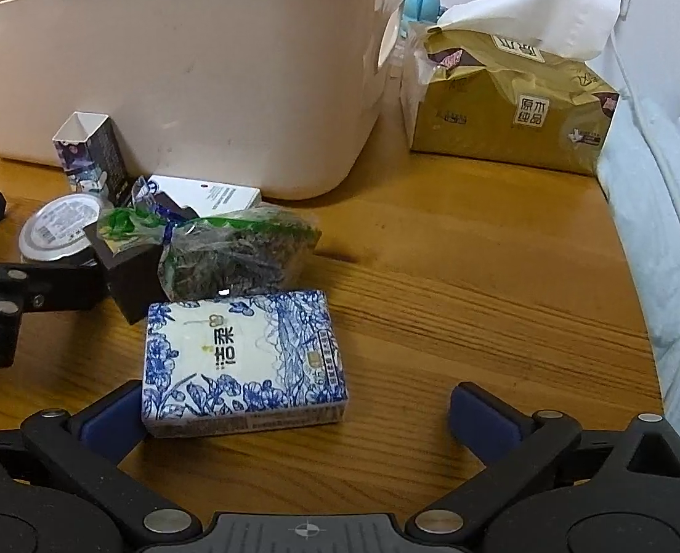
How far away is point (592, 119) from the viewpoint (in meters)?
0.246

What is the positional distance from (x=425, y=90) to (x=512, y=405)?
17.6cm

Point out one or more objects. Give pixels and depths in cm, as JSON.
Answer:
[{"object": "bench", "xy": [464, 278], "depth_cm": 20.1}, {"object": "blue-patterned box", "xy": [242, 362], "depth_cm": 13.6}]

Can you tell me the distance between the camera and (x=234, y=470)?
133 millimetres

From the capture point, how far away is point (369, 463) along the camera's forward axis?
138mm

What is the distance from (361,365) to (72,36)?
19.0cm

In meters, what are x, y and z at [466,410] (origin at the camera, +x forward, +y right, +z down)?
(0.120, 0.035, 0.037)

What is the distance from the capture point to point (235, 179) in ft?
0.697

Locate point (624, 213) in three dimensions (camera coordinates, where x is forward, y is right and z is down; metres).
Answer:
(0.260, 0.189, -0.042)

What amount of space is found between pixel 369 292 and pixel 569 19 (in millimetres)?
223

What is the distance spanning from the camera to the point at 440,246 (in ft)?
0.702

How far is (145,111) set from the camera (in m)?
0.189

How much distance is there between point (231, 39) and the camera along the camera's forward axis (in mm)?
158

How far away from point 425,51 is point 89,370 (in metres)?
0.250

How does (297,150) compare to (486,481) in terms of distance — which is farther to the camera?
(297,150)

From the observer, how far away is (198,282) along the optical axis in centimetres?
15.4

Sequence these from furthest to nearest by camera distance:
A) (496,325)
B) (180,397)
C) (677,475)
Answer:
(496,325), (180,397), (677,475)

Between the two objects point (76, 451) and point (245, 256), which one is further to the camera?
point (245, 256)
